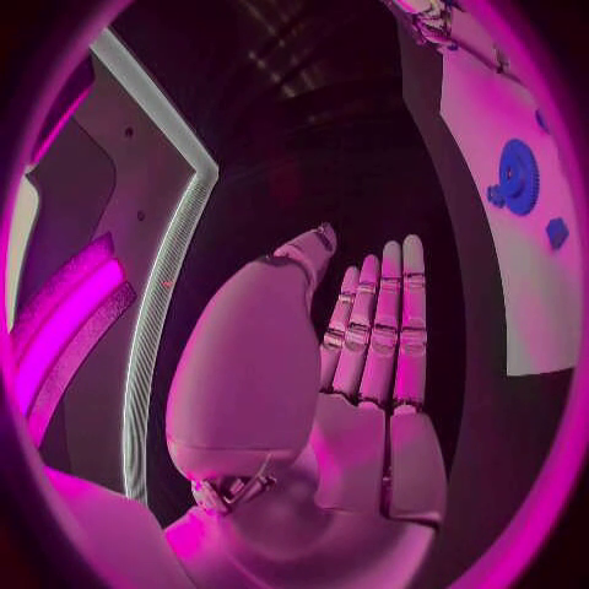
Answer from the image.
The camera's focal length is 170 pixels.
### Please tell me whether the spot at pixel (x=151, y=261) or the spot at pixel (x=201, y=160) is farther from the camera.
the spot at pixel (x=201, y=160)

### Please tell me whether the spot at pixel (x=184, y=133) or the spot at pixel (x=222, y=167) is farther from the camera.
the spot at pixel (x=222, y=167)

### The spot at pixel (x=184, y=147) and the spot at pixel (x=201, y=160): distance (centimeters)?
21.1 centimetres

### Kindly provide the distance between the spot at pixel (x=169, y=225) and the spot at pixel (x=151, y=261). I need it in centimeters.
31.2 centimetres

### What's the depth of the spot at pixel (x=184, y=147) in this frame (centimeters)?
114.2 centimetres

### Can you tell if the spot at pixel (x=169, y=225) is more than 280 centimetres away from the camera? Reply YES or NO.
NO

